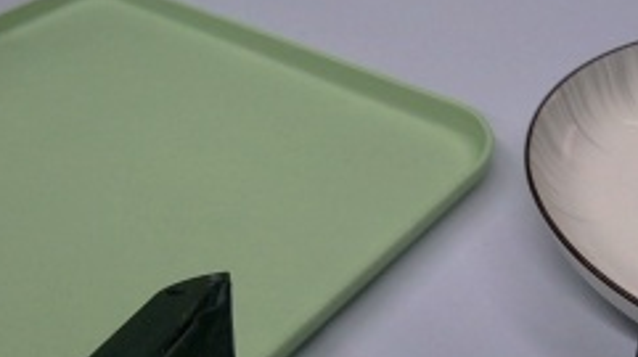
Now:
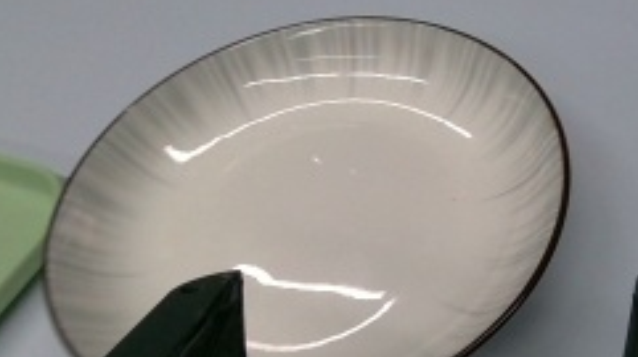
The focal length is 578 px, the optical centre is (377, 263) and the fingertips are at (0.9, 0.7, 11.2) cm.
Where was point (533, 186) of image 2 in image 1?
out of view
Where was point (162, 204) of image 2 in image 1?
[597, 166]
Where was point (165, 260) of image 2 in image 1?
[598, 216]
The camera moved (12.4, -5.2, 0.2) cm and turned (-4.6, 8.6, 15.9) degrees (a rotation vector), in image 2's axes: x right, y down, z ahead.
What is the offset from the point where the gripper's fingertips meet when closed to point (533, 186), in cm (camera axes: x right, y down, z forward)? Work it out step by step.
Same point in image 1: out of view, so can't triangulate
Depth ≈ 19.2 cm
Right of the camera = (x - centre x) · depth / focal length = (533 - 377) · 19.2 / 578 = 5.2 cm
Down from the camera = (y - centre y) · depth / focal length = (186 - 263) · 19.2 / 578 = -2.6 cm
Offset = (right, down, depth) - fingertips = (5.2, -2.6, 19.2) - (0.9, 0.7, 11.2) = (4.3, -3.3, 8.0) cm
If I closed now, would that point be between the fingertips? no
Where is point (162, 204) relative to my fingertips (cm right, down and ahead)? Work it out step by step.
Same point in image 1: (597, 166)
Lens distortion: small
Without the rotation = (597, 166) rotated by (4.6, -8.6, -15.9) degrees = (467, 79)
Parallax in x = 467 - 162 = 305 px
Pixels from centre = 467 - 377 = 90 px
Depth = (focal length · move right - pixels from centre · move ahead) / parallax = (578 · 12.4 - 90 · 0.2) / 305 = (7167.2 - 18) / 305 = 7149.2 / 305 = 23.4 cm
Right of the camera = (x - centre x) · depth / focal length = (162 - 377) · 23.4 / 578 = -8.7 cm
Down from the camera = (y - centre y) · depth / focal length = (204 - 263) · 23.4 / 578 = -2.4 cm
Offset = (right, down, depth) - fingertips = (-8.7, -2.4, 23.4) - (0.9, 0.7, 11.2) = (-9.6, -3.1, 12.2) cm
If I closed now, would that point be between the fingertips? no
